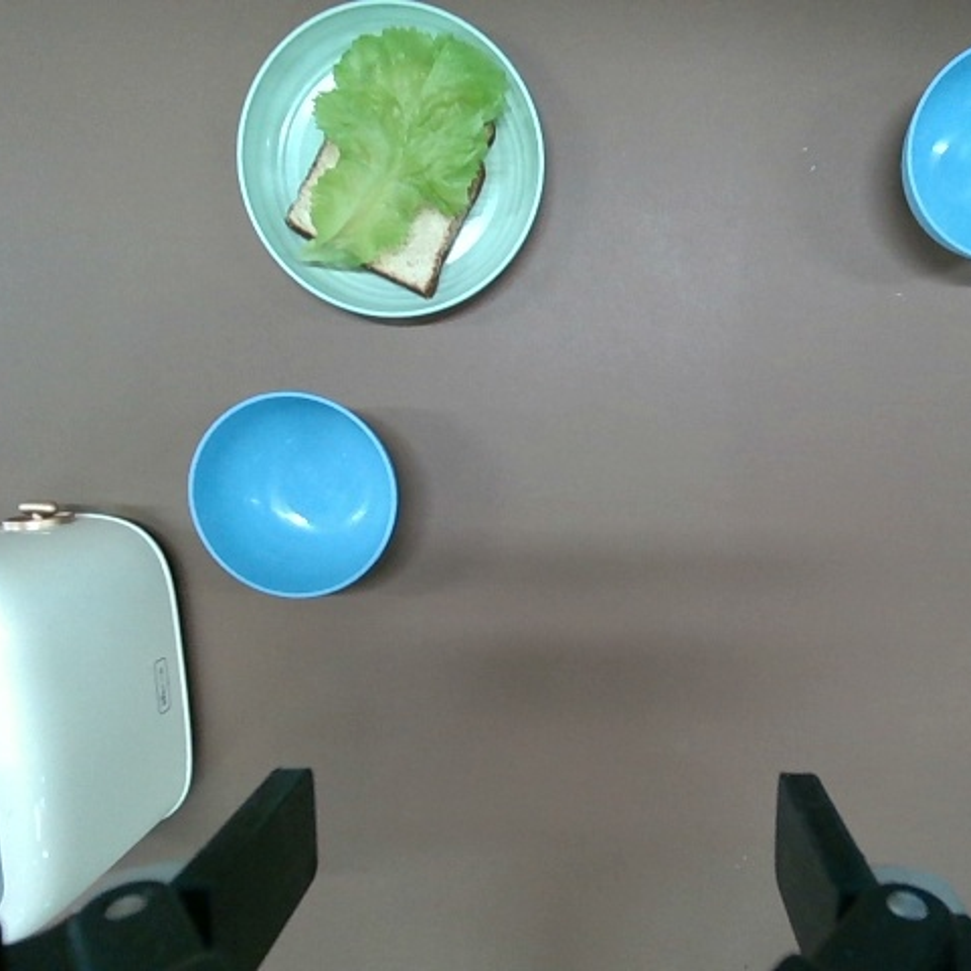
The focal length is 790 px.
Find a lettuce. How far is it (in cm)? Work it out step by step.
Position in the image: (411, 106)
Opposite edges: (326, 138), (478, 167)
Span in the image = √((478 − 326)² + (167 − 138)²) = 155 px
True span ≈ 9.5 cm
Distance = focal length × true span ÷ span in the image = 790 × 9.5 ÷ 155 = 48.4 cm
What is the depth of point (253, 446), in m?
0.522
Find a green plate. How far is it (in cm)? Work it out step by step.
Position in the image: (280, 140)
Opposite edges: (237, 158), (543, 158)
Span in the image = 543 − 237 = 306 px
True span ≈ 19.8 cm
Distance = focal length × true span ÷ span in the image = 790 × 19.8 ÷ 306 = 51.1 cm
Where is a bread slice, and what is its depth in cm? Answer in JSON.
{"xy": [415, 263], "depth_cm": 51.6}
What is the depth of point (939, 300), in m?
0.538
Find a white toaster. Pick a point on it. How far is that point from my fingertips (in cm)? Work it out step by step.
Where the fingertips would meet: pixel (549, 790), depth ≈ 16.4 cm
White toaster: pixel (69, 733), depth ≈ 44.4 cm
Forward = object depth − fingertip depth = 44.4 − 16.4 = 28.0 cm
Right of the fingertips ≈ -29.2 cm
Down from the fingertips ≈ 7.4 cm
Distance = √(forward² + right² + down²) = √(28.0² + (-29.2)² + 7.4²) = 41.1 cm
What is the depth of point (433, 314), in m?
0.541
